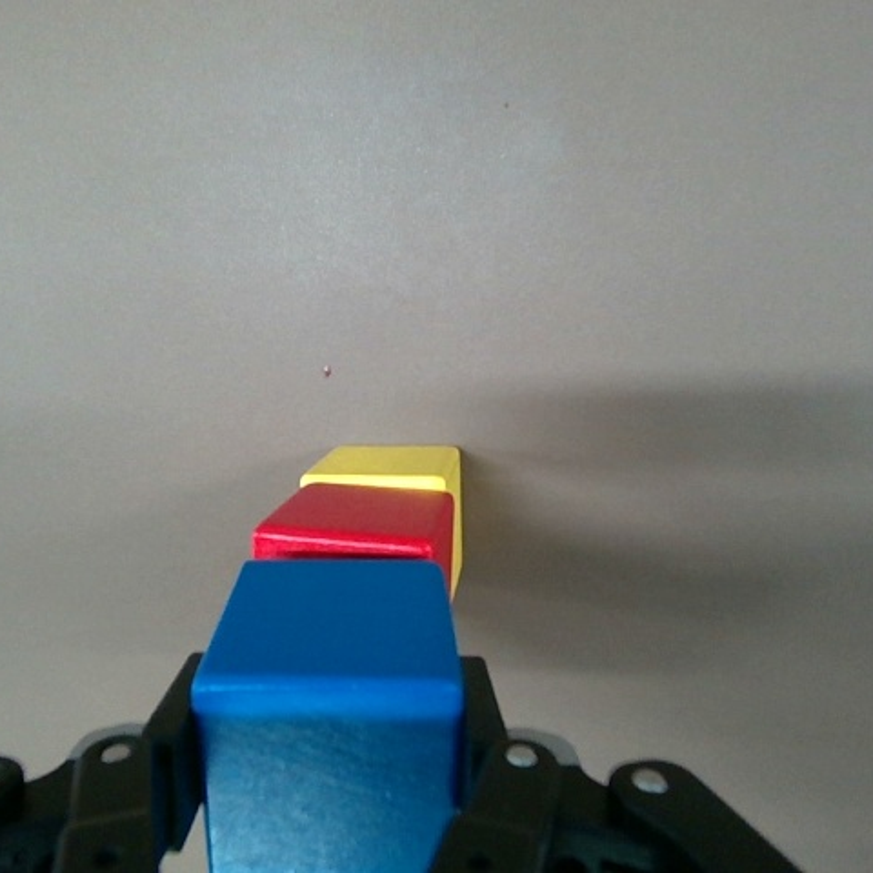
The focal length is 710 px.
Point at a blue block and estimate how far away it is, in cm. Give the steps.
Pixel: (330, 686)
Endpoints: (197, 716), (461, 716)
Size in pixels = 461 − 197 = 264 px
Real size ≈ 4.8 cm
Distance from the camera = focal length × real size / size in pixels = 710 × 4.8 / 264 = 12.9 cm
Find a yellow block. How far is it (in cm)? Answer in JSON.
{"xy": [426, 468], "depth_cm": 23.7}
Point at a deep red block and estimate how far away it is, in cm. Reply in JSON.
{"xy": [324, 519], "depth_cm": 19.1}
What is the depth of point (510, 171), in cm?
24.7
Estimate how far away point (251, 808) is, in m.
0.129
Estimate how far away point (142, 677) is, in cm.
32.0
